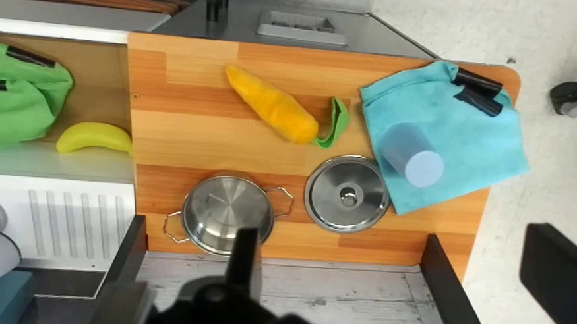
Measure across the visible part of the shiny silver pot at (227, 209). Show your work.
True size: about 9.7 cm
Edge pixels: (215, 254), (242, 172)
Size in the image = sqrt((242 - 215)^2 + (254 - 172)^2) = 86 px
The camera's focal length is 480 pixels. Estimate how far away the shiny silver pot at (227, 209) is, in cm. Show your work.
Depth = focal length * true size / size in the image = 480 * 9.7 / 86 = 54.1 cm
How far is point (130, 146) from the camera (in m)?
0.580
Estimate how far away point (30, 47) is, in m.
0.539
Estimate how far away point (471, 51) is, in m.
0.986
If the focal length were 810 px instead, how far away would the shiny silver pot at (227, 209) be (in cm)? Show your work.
Depth = focal length * true size / size in the image = 810 * 9.7 / 86 = 91.4 cm
